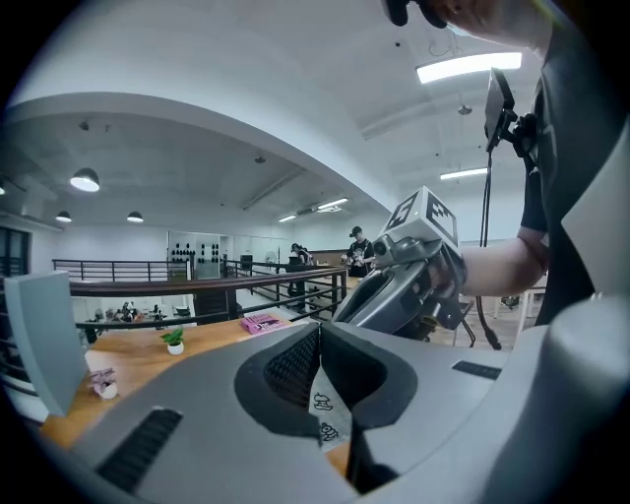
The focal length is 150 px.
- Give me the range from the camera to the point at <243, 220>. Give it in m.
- 5.62 metres.
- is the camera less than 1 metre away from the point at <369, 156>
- No.
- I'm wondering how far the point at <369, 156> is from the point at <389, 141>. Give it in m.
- 0.62 metres.
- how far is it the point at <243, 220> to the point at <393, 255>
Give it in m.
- 6.36 metres.
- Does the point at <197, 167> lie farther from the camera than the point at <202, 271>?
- No.
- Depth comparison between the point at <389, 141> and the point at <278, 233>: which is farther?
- The point at <278, 233>.
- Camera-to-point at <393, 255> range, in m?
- 0.16 metres.
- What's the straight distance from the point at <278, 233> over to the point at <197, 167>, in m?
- 3.92 metres.
